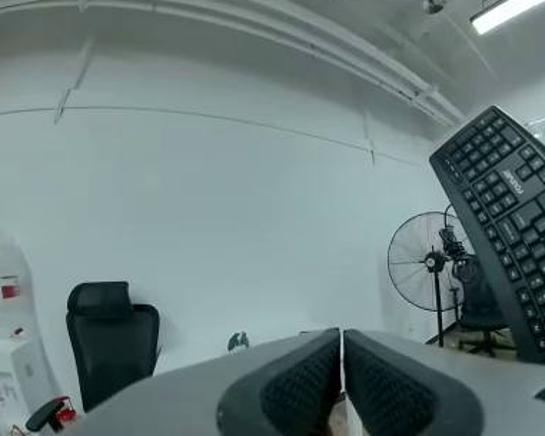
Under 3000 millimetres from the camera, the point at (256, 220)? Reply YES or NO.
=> YES
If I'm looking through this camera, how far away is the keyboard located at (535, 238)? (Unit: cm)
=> about 12.6 centimetres
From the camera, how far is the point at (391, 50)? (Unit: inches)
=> about 66.7 inches
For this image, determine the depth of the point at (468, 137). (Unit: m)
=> about 0.227 metres
